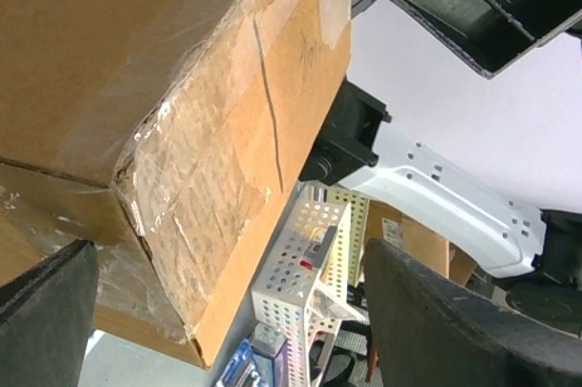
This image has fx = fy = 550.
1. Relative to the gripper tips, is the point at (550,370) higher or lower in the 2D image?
Lower.
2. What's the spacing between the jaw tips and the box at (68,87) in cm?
6.2 cm.
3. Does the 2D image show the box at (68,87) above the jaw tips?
Yes.
